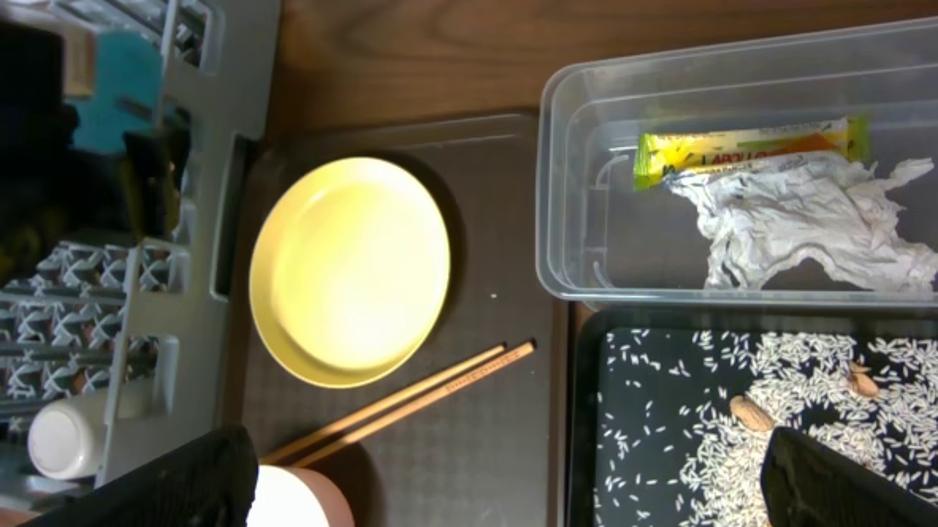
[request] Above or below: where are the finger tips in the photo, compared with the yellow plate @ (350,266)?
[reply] Below.
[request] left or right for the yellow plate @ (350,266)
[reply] Left.
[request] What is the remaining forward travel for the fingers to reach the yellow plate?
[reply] 31.9 cm.
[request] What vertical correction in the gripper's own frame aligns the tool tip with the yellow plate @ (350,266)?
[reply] Down 9.3 cm.
